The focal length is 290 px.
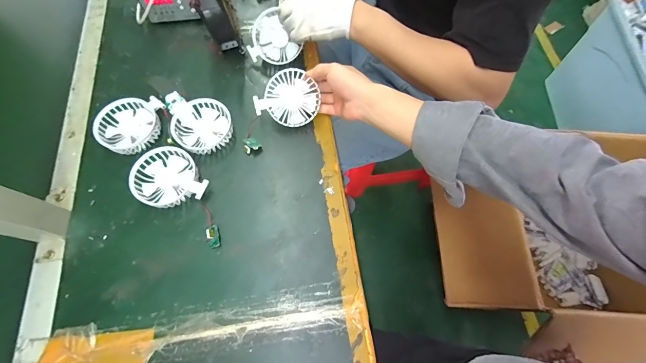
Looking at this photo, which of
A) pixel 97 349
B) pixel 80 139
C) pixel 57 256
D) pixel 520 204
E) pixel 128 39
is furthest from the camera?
pixel 128 39

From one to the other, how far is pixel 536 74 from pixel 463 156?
1459 millimetres

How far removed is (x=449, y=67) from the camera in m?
0.415

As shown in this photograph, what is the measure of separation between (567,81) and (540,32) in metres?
0.381

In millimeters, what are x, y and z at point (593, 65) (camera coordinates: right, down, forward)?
(1032, -442, 1119)

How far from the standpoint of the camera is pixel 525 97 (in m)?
1.374

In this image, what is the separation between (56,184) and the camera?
0.441 m

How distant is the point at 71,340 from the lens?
360 mm

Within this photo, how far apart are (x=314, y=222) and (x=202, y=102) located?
0.264 m

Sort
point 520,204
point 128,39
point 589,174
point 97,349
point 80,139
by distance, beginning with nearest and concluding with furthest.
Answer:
1. point 589,174
2. point 520,204
3. point 97,349
4. point 80,139
5. point 128,39

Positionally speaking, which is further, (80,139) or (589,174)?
(80,139)

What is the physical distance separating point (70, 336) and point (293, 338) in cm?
27.5

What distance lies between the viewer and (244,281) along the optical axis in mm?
397

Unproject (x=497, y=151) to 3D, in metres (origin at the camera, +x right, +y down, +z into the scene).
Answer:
(0.194, -0.033, 0.325)

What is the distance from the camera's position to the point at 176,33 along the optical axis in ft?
1.837

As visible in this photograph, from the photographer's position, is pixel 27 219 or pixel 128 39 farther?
pixel 128 39

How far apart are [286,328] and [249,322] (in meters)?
0.048

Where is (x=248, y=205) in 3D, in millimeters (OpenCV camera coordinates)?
(-110, 35, 433)

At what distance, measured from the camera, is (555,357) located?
554 mm

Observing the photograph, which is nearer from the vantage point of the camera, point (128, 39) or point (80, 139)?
point (80, 139)

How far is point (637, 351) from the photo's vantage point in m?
0.552

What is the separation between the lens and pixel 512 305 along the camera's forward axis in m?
0.619

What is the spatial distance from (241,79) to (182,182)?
221 millimetres
